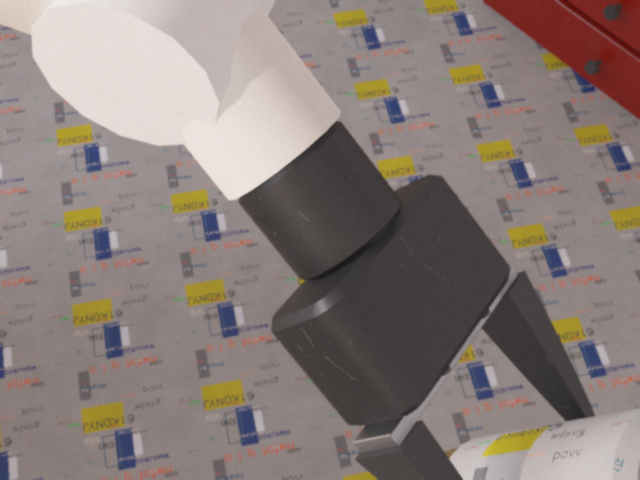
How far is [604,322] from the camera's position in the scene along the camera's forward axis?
1.599 m

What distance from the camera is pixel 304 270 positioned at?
0.374 meters

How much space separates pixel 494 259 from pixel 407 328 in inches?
2.31

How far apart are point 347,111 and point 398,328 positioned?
1486 millimetres

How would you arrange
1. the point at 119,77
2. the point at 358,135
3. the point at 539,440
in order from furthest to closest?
the point at 358,135
the point at 539,440
the point at 119,77

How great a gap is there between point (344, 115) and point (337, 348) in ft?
4.879

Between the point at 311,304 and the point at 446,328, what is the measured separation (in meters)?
0.055

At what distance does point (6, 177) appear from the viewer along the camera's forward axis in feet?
5.702

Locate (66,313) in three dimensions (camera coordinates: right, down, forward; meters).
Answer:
(-0.402, 0.117, 1.599)

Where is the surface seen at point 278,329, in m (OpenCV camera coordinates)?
(-0.015, 0.033, 0.369)

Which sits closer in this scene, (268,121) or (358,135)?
(268,121)

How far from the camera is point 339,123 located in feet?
1.227

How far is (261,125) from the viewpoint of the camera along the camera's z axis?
0.351 m

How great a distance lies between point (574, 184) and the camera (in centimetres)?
174.2

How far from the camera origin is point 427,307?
372 mm

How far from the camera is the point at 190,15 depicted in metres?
0.328

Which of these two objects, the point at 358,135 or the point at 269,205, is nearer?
the point at 269,205

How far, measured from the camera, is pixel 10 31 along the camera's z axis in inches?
75.54

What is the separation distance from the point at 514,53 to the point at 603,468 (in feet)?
5.318

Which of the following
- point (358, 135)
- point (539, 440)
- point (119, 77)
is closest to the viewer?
point (119, 77)

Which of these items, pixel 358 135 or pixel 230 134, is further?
pixel 358 135

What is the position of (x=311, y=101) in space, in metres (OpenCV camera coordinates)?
(-0.003, -0.050, 0.360)

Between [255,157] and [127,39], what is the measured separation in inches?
2.36
